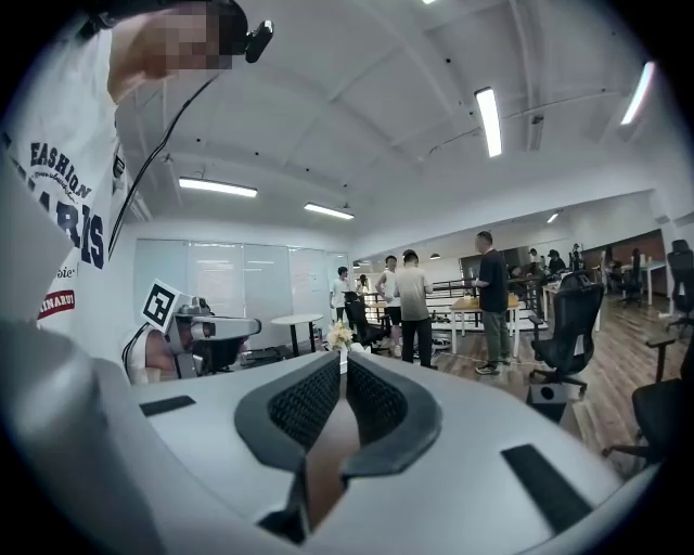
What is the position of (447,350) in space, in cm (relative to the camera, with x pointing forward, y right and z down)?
(235.4, 174.1, 130.6)

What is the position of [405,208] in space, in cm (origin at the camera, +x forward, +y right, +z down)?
(409.5, 163.5, -175.0)

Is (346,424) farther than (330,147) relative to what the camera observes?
No

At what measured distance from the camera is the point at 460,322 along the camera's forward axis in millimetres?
3444

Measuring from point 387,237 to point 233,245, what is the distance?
3923 mm

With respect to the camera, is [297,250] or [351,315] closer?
[351,315]

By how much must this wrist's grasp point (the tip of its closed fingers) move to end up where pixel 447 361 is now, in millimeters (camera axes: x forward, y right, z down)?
(1909, 1528, 1248)

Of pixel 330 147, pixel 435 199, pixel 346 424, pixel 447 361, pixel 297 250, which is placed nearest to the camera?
pixel 346 424

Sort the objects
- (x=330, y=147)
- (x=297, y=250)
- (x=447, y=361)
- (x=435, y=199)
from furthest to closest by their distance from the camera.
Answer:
(x=297, y=250)
(x=435, y=199)
(x=330, y=147)
(x=447, y=361)

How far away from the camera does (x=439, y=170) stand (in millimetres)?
3223

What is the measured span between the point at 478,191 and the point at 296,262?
4.612 meters

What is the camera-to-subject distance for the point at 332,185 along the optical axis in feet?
12.206

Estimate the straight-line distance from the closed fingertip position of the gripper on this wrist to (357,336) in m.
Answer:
2.589

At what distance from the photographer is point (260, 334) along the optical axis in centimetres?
328.7

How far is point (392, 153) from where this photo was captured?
285.1 centimetres

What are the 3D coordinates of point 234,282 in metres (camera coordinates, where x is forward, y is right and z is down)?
(3.116, -2.334, 0.189)

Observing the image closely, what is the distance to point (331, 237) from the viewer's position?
16.728 feet

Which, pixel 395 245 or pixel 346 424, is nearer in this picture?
pixel 346 424

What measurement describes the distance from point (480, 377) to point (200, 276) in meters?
4.808

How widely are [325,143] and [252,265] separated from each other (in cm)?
293.6

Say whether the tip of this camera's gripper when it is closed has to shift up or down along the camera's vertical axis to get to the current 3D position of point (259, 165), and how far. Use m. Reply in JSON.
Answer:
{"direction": "up", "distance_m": 2.134}

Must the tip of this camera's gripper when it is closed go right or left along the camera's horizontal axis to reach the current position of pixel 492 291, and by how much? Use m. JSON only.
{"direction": "right", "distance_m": 1.644}

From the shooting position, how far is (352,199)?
14.015ft

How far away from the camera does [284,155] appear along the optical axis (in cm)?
267.2

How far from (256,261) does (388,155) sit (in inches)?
146.03

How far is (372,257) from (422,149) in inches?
129.68

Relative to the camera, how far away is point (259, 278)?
11.446 ft
